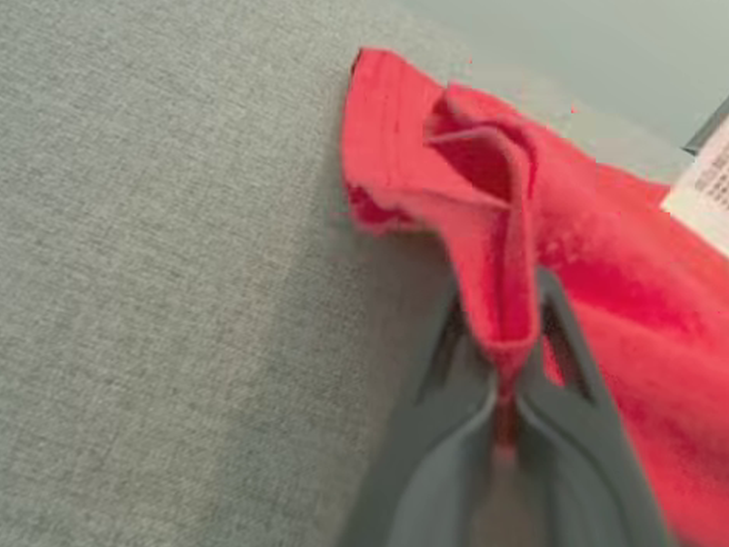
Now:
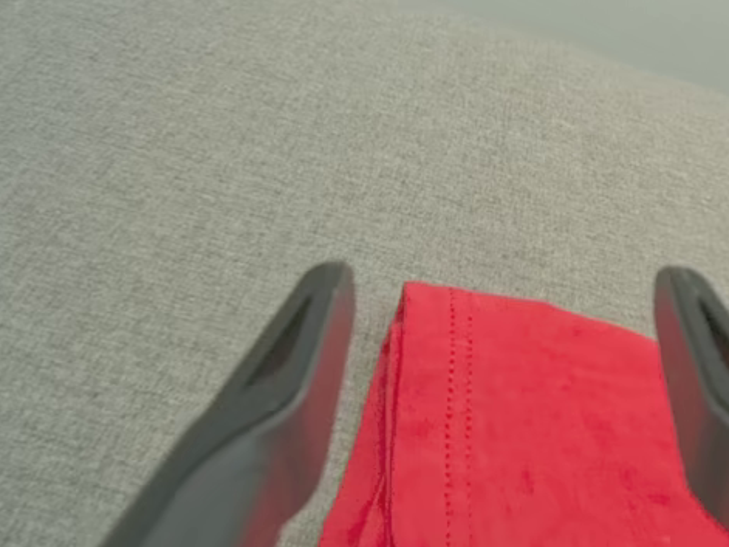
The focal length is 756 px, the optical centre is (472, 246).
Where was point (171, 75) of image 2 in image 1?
[51, 77]
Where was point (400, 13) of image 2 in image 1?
[346, 12]
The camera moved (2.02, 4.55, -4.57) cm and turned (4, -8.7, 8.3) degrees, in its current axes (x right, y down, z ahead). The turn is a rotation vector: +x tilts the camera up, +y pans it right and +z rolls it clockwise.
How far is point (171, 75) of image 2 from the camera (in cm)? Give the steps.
In image 1: (51, 77)
Lens distortion: small
Corrected for the turn = (51, 77) rotated by (-4, 8.7, -8.3) degrees = (179, 191)
Disparity in y = 191 − 75 = 116 px
Pixels from centre = 191 − 246 = -55 px
Depth = (focal length × move down − pixels from centre × move ahead) / disparity = (756 × 4.55 − (-55) × (-4.57)) / 116 = (3439.8 − 251.35) / 116 = 3188.45 / 116 = 27.5 cm
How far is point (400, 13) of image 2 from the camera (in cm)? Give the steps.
In image 1: (346, 12)
Lens distortion: small
Corrected for the turn = (346, 12) rotated by (-4, 8.7, -8.3) degrees = (435, 84)
Disparity in y = 84 − 13 = 71 px
Pixels from centre = 84 − 246 = -162 px
Depth = (focal length × move down − pixels from centre × move ahead) / disparity = (756 × 4.55 − (-162) × (-4.57)) / 71 = (3439.8 − 740.34) / 71 = 2699.46 / 71 = 38.0 cm
